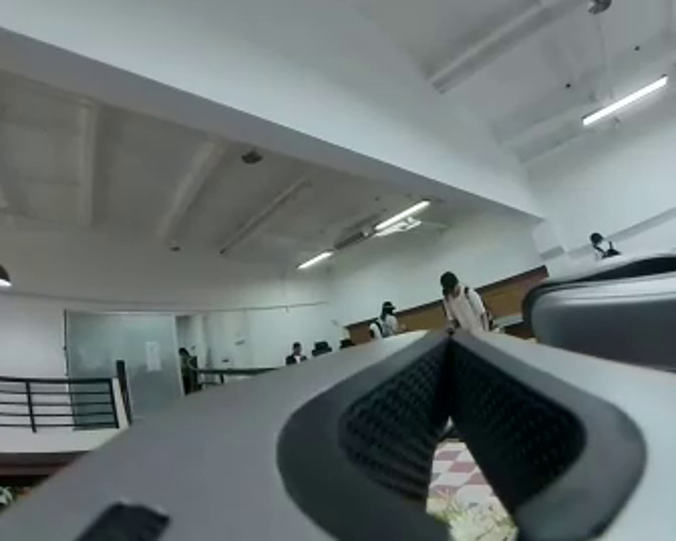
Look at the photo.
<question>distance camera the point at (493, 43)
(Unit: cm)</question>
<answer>213.3 centimetres</answer>
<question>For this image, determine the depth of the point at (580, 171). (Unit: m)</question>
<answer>3.644 metres</answer>
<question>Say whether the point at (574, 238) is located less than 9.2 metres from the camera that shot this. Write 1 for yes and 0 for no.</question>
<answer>1</answer>
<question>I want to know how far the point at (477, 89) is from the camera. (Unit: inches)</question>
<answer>109.6 inches</answer>
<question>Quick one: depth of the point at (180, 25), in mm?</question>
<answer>1081 millimetres</answer>
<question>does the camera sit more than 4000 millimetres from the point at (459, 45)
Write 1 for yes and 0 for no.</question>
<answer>0</answer>
